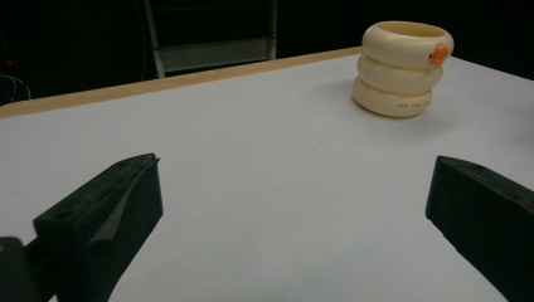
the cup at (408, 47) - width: 9.6 centimeters
